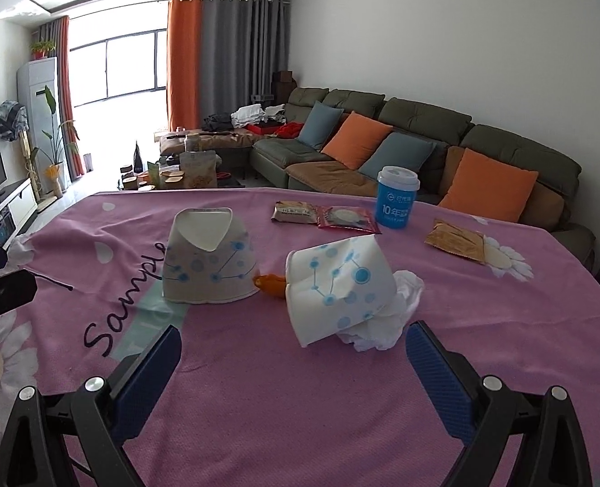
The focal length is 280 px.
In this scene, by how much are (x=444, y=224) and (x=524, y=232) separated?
0.754 ft

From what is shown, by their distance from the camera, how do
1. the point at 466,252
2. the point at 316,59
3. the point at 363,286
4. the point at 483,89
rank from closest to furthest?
the point at 363,286 → the point at 466,252 → the point at 483,89 → the point at 316,59

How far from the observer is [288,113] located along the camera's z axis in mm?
2827

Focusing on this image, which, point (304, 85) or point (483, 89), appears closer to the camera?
point (483, 89)

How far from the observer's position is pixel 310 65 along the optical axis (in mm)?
2920

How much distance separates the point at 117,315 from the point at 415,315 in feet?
0.882

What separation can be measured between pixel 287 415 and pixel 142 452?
0.320 feet

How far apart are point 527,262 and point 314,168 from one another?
1450mm

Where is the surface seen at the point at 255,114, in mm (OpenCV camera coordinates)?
(-474, -1421, 2788)

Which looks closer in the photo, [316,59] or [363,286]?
[363,286]

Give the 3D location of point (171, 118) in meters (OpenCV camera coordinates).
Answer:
(-1.695, -1.686, 3.138)

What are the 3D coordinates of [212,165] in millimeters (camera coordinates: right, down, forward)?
(-369, -332, 1106)

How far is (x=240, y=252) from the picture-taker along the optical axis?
0.217 meters

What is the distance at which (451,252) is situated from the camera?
32.0 cm

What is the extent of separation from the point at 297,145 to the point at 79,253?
2089 millimetres

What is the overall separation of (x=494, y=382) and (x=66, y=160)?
4.047m

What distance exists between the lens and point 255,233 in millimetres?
332

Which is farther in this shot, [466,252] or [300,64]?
[300,64]

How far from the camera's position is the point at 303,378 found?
0.176 metres

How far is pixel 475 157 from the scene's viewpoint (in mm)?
1138

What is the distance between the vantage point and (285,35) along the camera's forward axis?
316.9 cm

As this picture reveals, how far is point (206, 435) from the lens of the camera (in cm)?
13.2

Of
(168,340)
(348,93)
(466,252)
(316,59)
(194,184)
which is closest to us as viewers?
(168,340)
